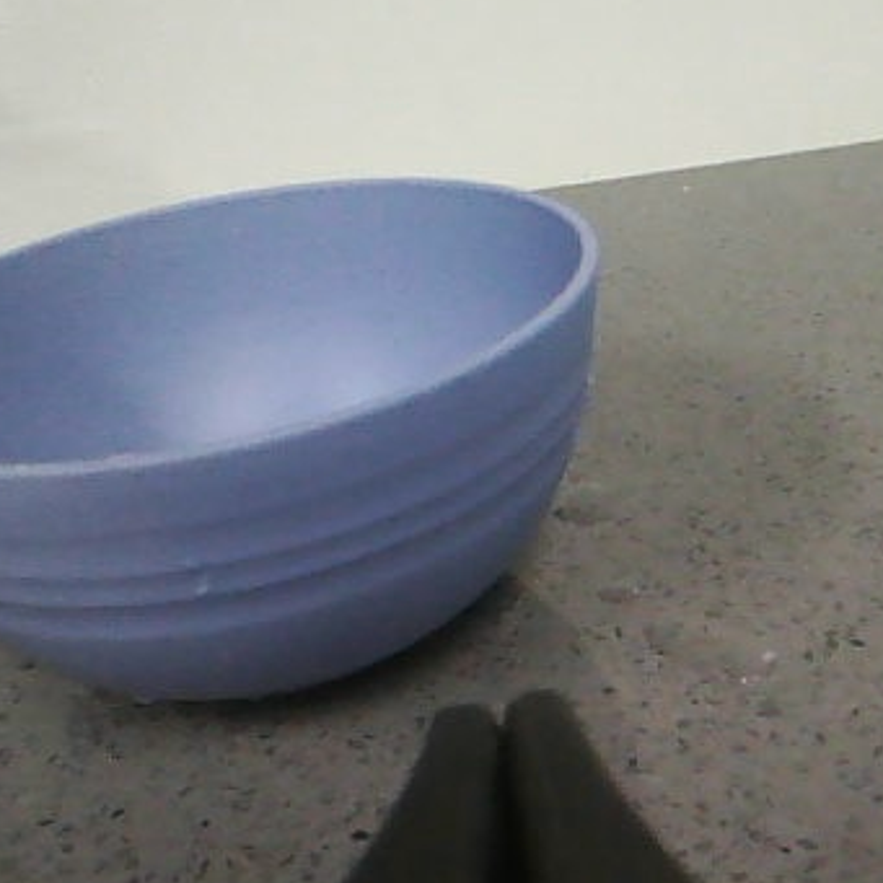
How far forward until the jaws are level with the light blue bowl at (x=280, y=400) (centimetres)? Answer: 20.6 centimetres along the approach axis.
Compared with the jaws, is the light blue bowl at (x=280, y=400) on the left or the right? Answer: Hmm, left.
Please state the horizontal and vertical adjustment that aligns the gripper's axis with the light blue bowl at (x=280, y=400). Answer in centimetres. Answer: It's 5.5 centimetres to the left and 3.0 centimetres down.
